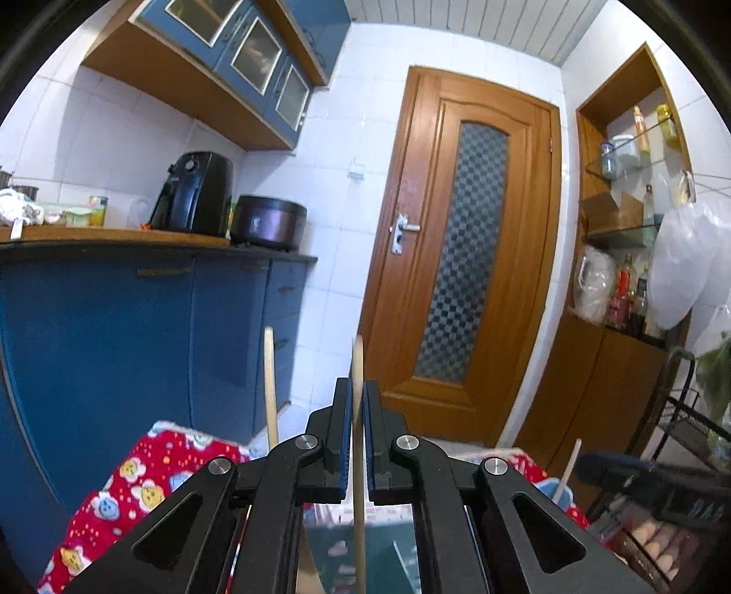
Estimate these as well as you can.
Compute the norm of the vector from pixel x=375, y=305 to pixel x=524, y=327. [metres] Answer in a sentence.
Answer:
From pixel x=375, y=305 to pixel x=524, y=327 it is 0.729m.
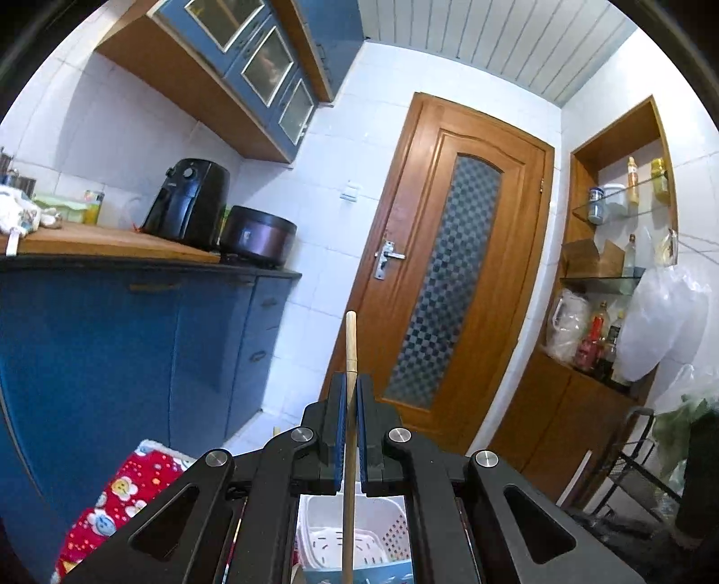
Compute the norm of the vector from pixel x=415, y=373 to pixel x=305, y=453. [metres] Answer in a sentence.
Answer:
From pixel x=415, y=373 to pixel x=305, y=453 it is 1.288m.
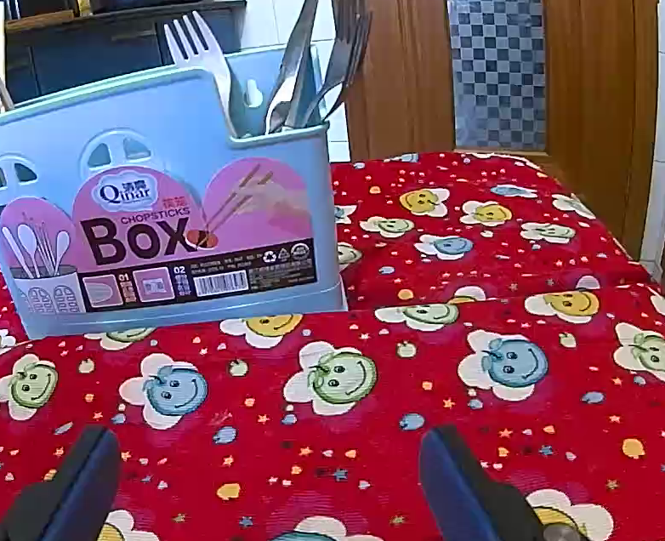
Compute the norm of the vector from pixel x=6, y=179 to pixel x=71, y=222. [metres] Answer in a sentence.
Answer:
From pixel x=6, y=179 to pixel x=71, y=222 it is 0.042m.
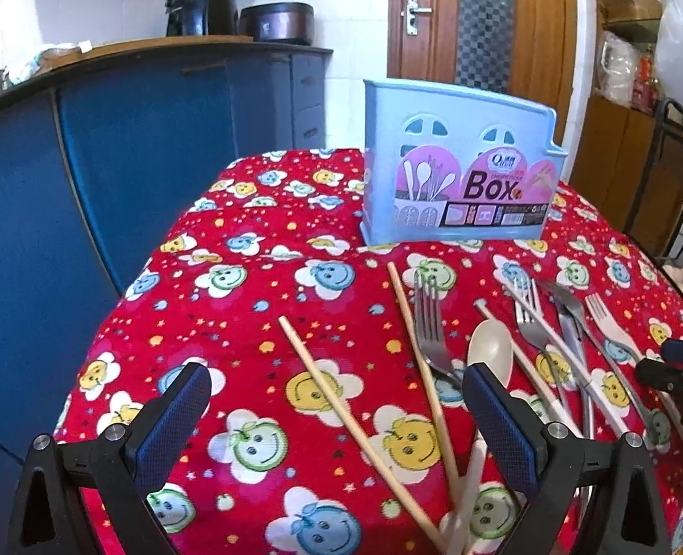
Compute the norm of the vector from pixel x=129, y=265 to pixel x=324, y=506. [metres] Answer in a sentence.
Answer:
From pixel x=129, y=265 to pixel x=324, y=506 it is 0.556m.
